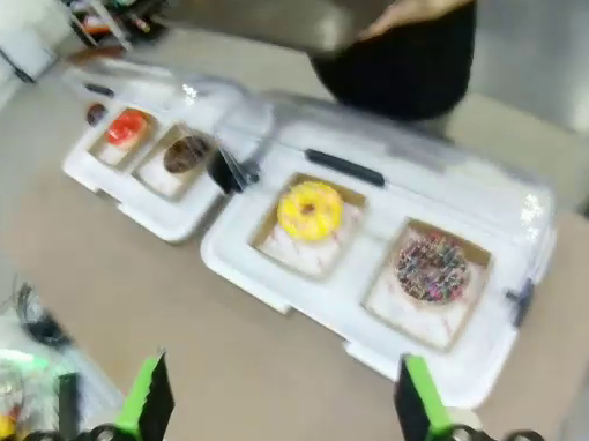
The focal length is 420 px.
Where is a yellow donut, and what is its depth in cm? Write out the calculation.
Location: (311, 211)
Opposite edges: (289, 233), (333, 189)
Apparent size = sqrt((333 - 289)^2 + (233 - 189)^2) = 62 px
Real size: about 9.2 cm
Distance = focal length * real size / apparent size = 420 * 9.2 / 62 = 62.3 cm
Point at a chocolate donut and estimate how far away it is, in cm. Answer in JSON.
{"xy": [187, 151], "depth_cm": 75.0}
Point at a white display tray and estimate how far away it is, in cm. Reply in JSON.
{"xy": [464, 371], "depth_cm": 44.8}
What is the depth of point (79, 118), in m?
2.667
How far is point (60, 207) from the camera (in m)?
0.878
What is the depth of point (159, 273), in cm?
69.3
